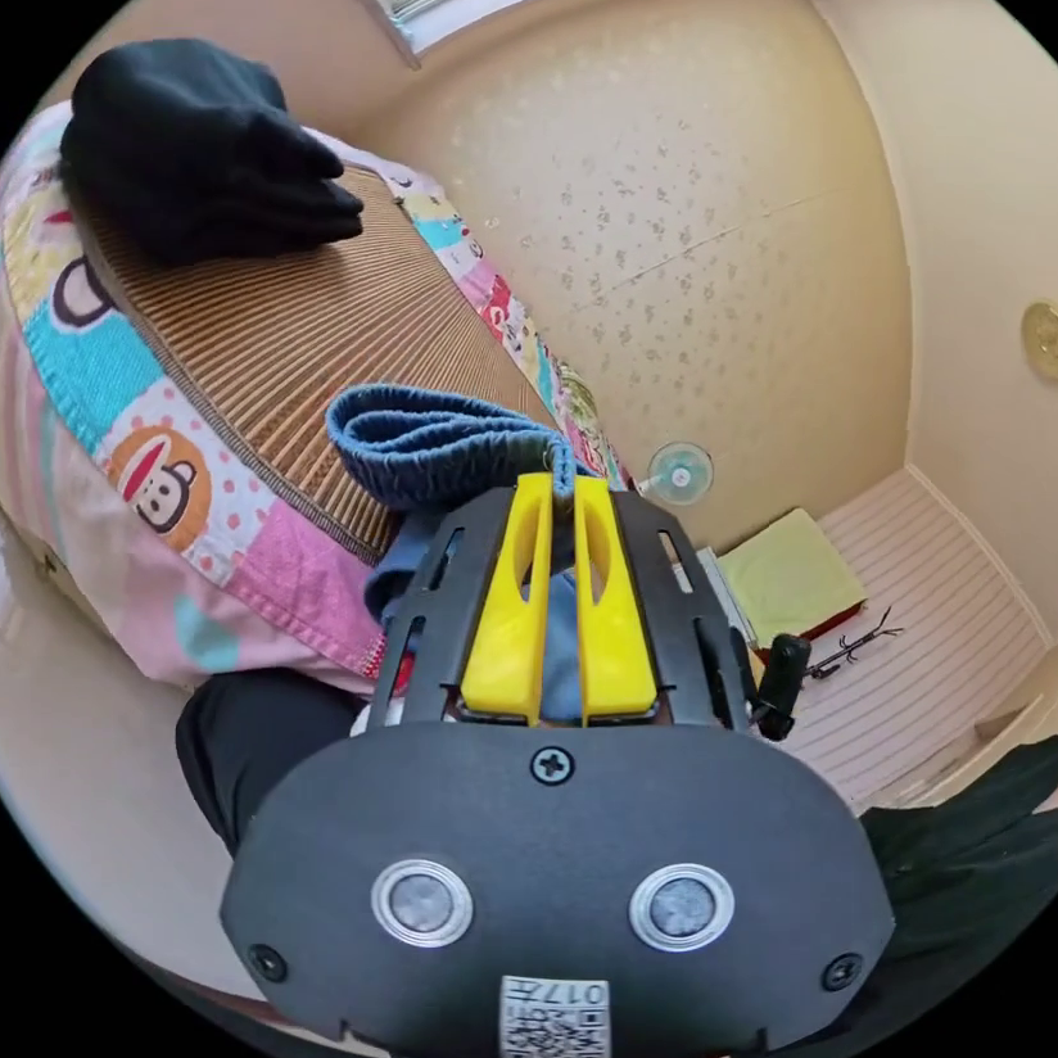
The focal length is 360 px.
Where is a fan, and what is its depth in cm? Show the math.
Position in the image: (681, 473)
Endpoints: (651, 459), (707, 490)
Size in pixels = sqrt((707 - 651)^2 + (490 - 459)^2) = 64 px
Physical size ≈ 33.7 cm
Depth = focal length * physical size / size in pixels = 360 * 33.7 / 64 = 189.6 cm
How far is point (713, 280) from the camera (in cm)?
145.8
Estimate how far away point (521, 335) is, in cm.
121.7
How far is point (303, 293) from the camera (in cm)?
30.5
